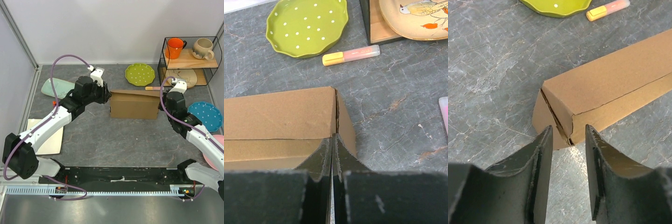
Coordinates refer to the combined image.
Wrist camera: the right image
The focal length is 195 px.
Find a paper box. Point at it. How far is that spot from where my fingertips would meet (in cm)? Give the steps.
Where the fingertips would meet: pixel (568, 129), depth ≈ 14.9 cm
Paper box: pixel (627, 80), depth ≈ 19.3 cm
Ahead = object depth - fingertip depth = 19.3 - 14.9 = 4.4 cm
Right of the fingertips ≈ 5.8 cm
Down from the fingertips ≈ -4.4 cm
Distance = sqrt(ahead^2 + right^2 + down^2) = sqrt(4.4^2 + 5.8^2 + (-4.4)^2) = 8.5 cm
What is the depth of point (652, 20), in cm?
47.5
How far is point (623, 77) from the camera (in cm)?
19.5
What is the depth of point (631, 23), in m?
0.46
